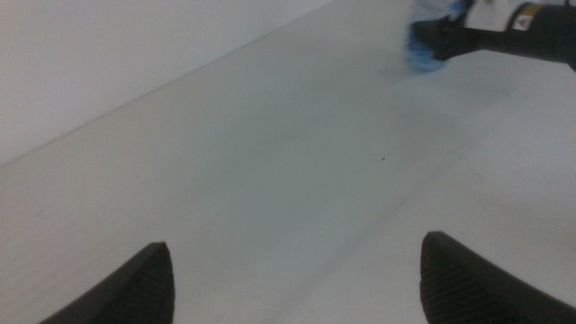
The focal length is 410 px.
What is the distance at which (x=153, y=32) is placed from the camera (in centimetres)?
56.9

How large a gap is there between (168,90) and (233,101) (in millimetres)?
111

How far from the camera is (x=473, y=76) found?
580 millimetres

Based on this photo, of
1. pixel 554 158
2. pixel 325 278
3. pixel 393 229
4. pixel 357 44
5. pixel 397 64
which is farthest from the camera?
pixel 357 44

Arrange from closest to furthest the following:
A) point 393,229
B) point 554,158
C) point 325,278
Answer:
1. point 325,278
2. point 393,229
3. point 554,158

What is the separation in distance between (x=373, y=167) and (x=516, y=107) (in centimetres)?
21.3

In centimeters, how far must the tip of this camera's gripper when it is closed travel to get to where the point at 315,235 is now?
30.7

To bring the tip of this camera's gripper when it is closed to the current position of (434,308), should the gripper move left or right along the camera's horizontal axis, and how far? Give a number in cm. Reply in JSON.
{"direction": "right", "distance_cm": 3.4}

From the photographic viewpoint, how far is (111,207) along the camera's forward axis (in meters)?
0.473

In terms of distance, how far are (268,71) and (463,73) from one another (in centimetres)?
28.6

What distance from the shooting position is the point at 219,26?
638mm

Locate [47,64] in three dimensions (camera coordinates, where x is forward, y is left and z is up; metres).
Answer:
(0.496, 0.297, 0.121)

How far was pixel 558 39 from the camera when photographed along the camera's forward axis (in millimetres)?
385

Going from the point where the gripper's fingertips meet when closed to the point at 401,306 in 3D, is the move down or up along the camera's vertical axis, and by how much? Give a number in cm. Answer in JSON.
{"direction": "down", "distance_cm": 9.8}

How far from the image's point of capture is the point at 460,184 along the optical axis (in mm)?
449

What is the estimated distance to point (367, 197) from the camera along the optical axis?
1.472ft

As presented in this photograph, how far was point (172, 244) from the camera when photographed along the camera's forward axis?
1.412 feet

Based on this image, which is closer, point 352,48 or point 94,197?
point 94,197

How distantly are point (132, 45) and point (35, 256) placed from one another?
0.961ft

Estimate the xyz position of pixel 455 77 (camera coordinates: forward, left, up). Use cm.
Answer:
(58.2, -23.3, 12.3)

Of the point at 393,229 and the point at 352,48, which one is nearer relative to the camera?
the point at 393,229

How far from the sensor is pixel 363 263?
0.394m

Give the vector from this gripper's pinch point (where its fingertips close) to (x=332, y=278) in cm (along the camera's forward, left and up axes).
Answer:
(26.7, -3.4, -8.0)

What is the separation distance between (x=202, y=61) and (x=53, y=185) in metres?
0.284

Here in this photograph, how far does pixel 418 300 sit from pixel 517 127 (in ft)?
0.885

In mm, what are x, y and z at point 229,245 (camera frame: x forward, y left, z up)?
(423, 65, -85)

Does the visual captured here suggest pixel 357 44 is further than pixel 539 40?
Yes
